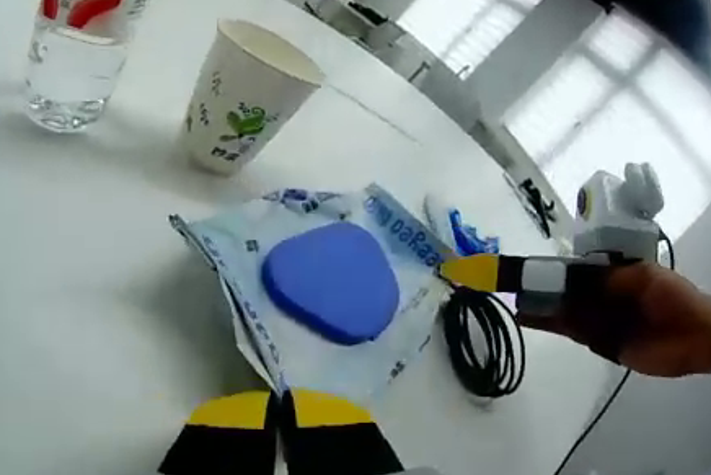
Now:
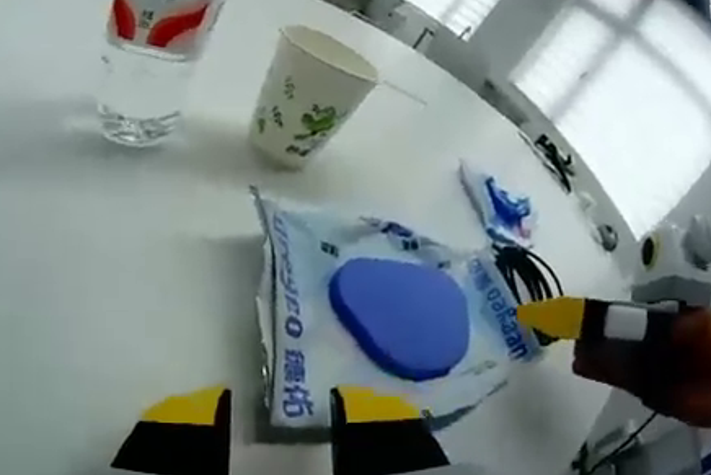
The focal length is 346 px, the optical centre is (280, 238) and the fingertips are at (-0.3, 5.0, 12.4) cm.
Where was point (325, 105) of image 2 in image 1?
[253, 104]
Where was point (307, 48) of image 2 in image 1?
[239, 41]
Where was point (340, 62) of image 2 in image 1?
[275, 60]
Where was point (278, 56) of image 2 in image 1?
[212, 50]
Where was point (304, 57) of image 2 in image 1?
[235, 52]
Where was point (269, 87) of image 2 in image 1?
[201, 83]
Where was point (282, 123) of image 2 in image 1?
[208, 121]
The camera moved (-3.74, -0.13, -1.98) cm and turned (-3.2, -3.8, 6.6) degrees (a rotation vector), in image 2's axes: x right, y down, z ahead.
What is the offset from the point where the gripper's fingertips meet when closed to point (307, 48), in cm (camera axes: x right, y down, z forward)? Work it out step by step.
Match in image 1: (239, 41)
Lens distortion: too large to triangulate
Depth ≈ 20.3 cm
Right of the camera ≈ 1.8 cm
Down from the camera ≈ -12.5 cm
From the fingertips = (right, down, depth) − fingertips = (1.8, -12.5, 20.3) − (-0.3, 5.0, 12.4) = (2.1, -17.5, 7.9) cm
Between the fingers? no
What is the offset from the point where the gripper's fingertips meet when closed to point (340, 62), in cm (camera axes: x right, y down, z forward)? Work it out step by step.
Match in image 1: (275, 60)
Lens distortion: too large to triangulate
Depth ≈ 21.5 cm
Right of the camera ≈ 4.1 cm
Down from the camera ≈ -12.2 cm
From the fingertips = (right, down, depth) − fingertips = (4.1, -12.2, 21.5) − (-0.3, 5.0, 12.4) = (4.4, -17.2, 9.1) cm
Between the fingers? no
